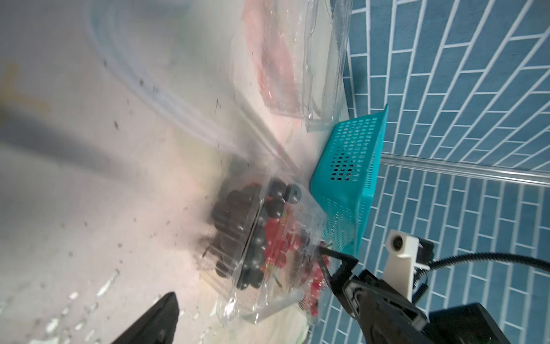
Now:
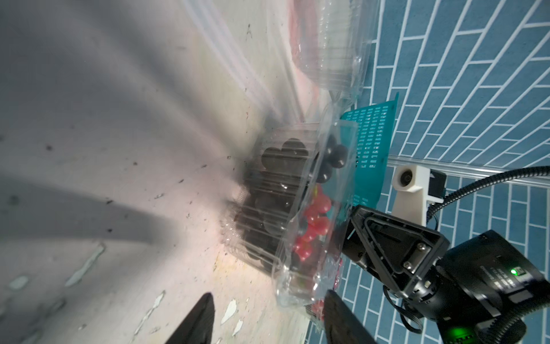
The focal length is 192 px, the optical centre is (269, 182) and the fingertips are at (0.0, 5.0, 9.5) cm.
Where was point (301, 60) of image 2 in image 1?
[274, 103]
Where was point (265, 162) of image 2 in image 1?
[229, 203]
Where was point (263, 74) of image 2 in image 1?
[235, 129]
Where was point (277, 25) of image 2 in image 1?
[246, 87]
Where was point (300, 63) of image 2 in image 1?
[273, 106]
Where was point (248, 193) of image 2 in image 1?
[216, 229]
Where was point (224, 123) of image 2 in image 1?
[200, 175]
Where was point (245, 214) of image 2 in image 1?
[213, 247]
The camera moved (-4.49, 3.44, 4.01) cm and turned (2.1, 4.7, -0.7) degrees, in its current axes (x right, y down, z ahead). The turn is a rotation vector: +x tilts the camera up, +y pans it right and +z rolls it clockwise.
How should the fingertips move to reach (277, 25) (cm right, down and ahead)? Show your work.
Match in image 1: (246, 87)
Lens distortion: small
Corrected for the turn = (246, 87) rotated by (-2.1, -4.7, 0.7) degrees = (231, 94)
Disparity in y = 94 − 25 = 69 px
Pixels from centre = 94 − 182 = -88 px
Depth = (focal length × move down − pixels from centre × move ahead) / disparity = (192 × 3.44 − (-88) × 4.01) / 69 = (660.48 − (-352.88)) / 69 = 1013.36 / 69 = 14.7 cm
Right of the camera ≈ 0.6 cm
Down from the camera ≈ -11.3 cm
Offset = (right, down, depth) − fingertips = (0.6, -11.3, 14.7) − (0.0, 5.0, 9.5) = (0.6, -16.3, 5.2) cm
Would the fingertips close on that exact spot? no
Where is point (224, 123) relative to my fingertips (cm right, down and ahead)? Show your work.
Match in image 1: (200, 175)
Lens distortion: small
Corrected for the turn = (200, 175) rotated by (-2.1, -4.7, 0.7) degrees = (182, 181)
Disparity in y = 181 − 123 = 58 px
Pixels from centre = 181 − 182 = -1 px
Depth = (focal length × move down − pixels from centre × move ahead) / disparity = (192 × 3.44 − (-1) × 4.01) / 58 = (660.48 − (-4.01)) / 58 = 664.49 / 58 = 11.5 cm
Right of the camera ≈ -2.7 cm
Down from the camera ≈ -3.3 cm
Offset = (right, down, depth) − fingertips = (-2.7, -3.3, 11.5) − (0.0, 5.0, 9.5) = (-2.7, -8.3, 2.0) cm
Would the fingertips close on that exact spot? no
